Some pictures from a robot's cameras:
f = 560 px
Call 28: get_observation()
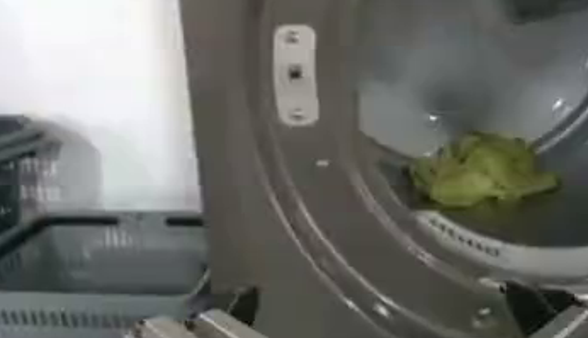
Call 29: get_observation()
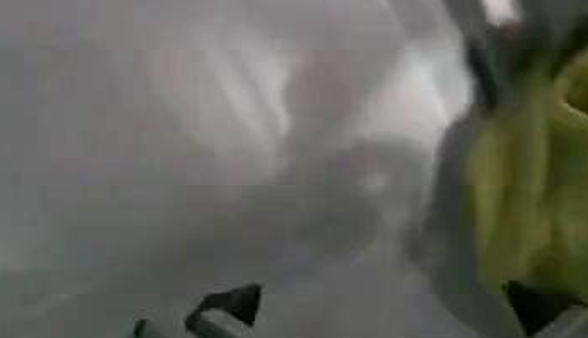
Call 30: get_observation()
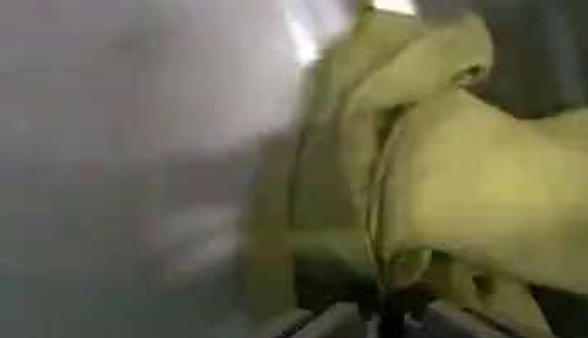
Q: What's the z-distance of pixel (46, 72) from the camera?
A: 24.3 centimeters
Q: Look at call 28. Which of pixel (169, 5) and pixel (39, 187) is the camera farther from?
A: pixel (39, 187)
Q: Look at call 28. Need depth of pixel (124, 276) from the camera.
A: 60.9 centimeters
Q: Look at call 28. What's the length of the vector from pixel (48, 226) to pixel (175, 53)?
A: 22.2 centimeters
